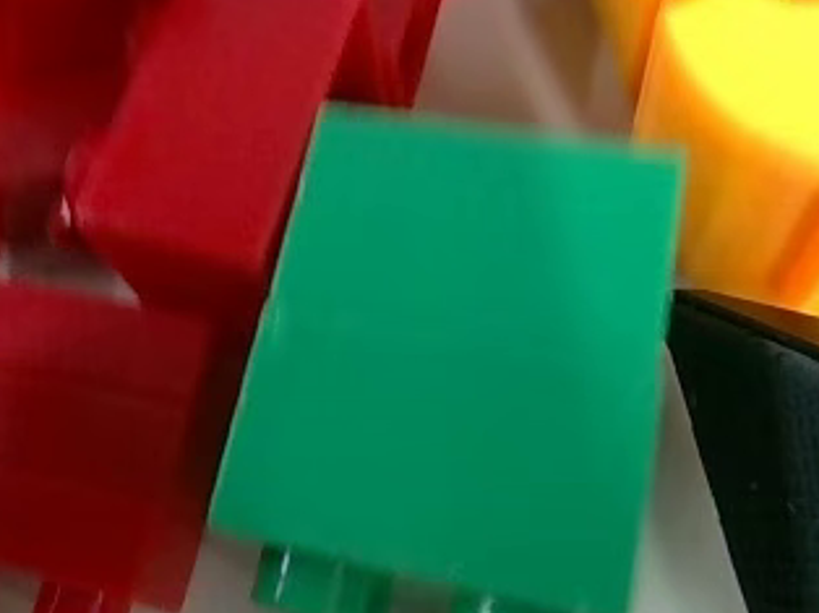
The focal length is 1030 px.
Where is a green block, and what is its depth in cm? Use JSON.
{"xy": [449, 376], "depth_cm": 8.1}
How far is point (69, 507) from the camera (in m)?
0.091
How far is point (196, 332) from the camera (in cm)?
9.6
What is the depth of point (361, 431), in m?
0.081
